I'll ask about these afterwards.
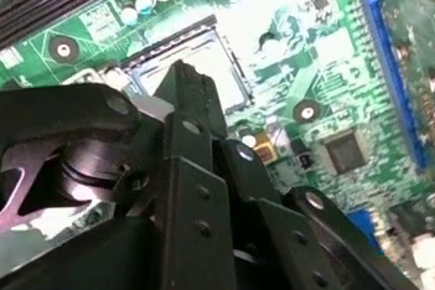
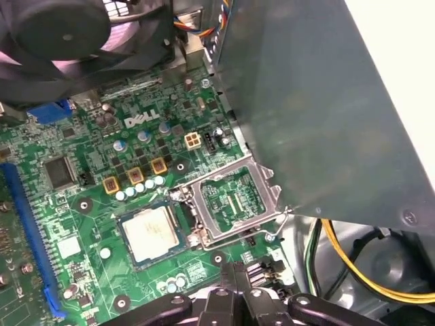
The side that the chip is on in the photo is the left.
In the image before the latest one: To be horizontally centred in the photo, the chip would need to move left.
